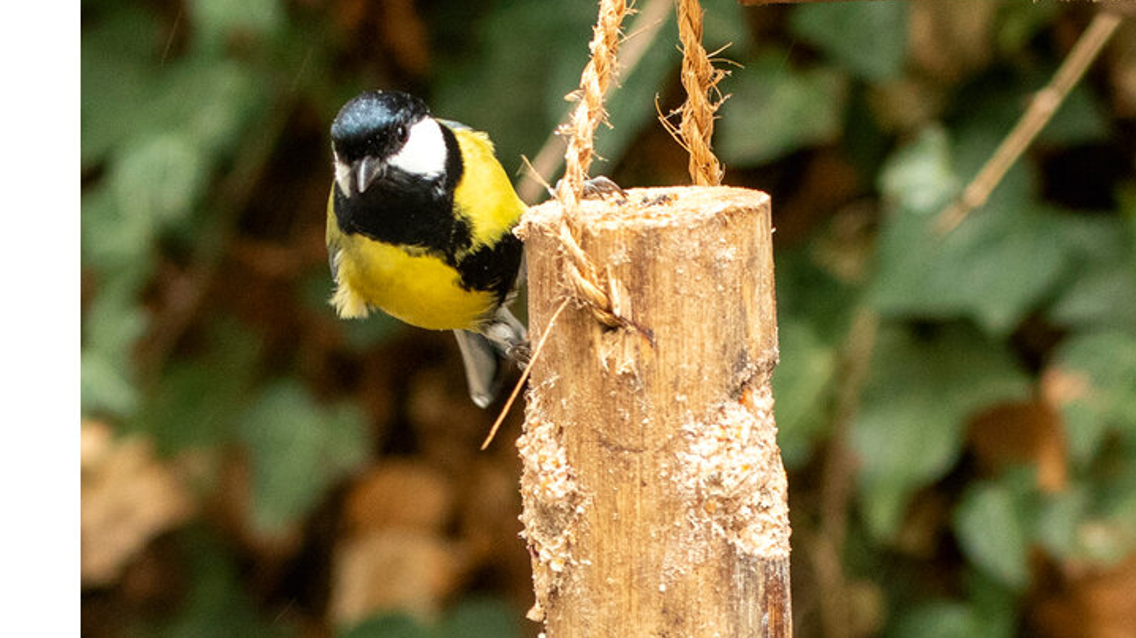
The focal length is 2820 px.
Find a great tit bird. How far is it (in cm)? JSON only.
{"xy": [425, 229], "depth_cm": 100.1}
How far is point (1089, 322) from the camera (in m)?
1.106
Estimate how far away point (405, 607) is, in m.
1.256
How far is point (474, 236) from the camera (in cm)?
100.6
